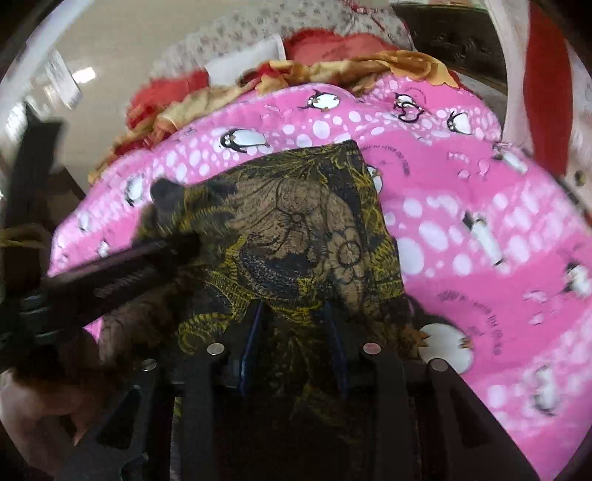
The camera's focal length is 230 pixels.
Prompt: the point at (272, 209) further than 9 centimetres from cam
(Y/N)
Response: Y

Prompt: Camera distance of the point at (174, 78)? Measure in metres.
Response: Somewhere near 0.591 metres.

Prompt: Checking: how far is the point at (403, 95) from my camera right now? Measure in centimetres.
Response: That's 29.6 centimetres.

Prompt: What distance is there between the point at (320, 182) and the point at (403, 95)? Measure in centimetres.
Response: The distance is about 31.1 centimetres.

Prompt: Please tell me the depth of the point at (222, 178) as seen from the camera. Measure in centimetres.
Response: I'd estimate 17.1 centimetres.

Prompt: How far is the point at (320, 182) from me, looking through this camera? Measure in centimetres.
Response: The point at (320, 182) sits about 15.1 centimetres away.

